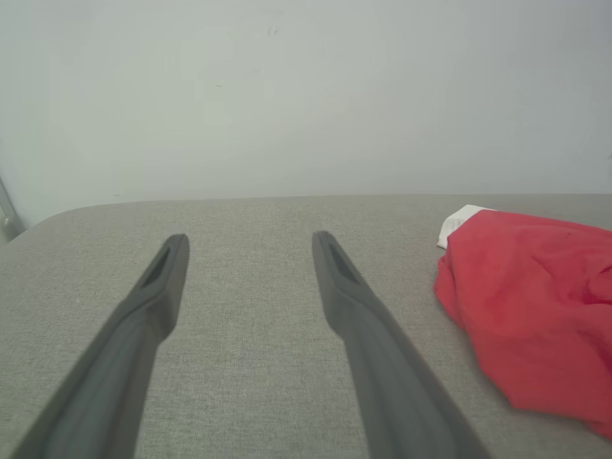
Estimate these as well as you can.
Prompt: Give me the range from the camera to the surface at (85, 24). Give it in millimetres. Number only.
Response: 504

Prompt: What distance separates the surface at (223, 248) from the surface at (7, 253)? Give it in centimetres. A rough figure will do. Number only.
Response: 29

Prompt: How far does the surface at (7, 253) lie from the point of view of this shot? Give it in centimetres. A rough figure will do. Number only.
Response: 35

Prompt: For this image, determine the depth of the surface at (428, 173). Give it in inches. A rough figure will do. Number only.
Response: 28

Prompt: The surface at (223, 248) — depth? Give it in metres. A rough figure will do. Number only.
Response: 0.36

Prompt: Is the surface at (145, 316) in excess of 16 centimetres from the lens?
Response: No.

